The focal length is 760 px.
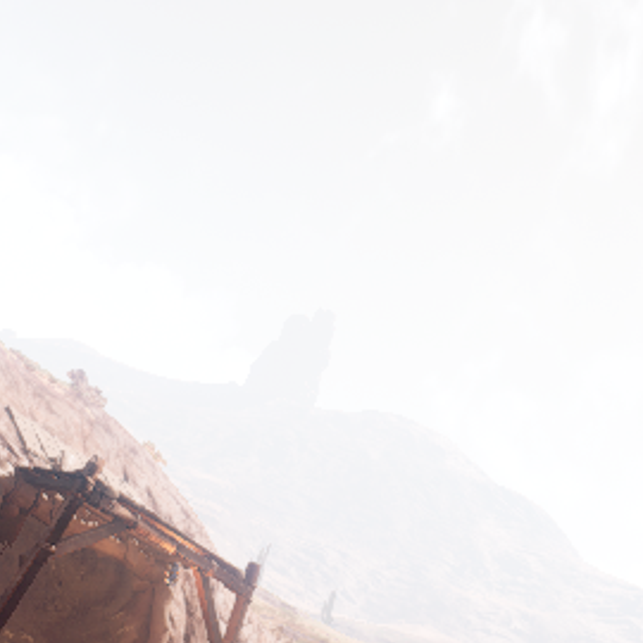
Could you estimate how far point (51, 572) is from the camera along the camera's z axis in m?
18.0

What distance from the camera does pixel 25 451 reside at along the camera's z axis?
14.9 metres

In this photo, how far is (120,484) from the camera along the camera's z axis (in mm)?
18087

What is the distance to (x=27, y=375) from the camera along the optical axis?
18915 millimetres

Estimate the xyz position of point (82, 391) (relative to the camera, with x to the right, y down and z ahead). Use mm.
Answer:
(-6526, 1883, 21087)

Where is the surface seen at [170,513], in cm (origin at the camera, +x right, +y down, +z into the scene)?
(-387, 491, 1997)

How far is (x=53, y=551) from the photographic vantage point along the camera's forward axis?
12.2 m

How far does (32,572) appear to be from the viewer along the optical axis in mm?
12049

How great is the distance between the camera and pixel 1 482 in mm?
14000

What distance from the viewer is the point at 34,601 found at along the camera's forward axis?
18620mm

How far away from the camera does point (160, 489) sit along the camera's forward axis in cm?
2028
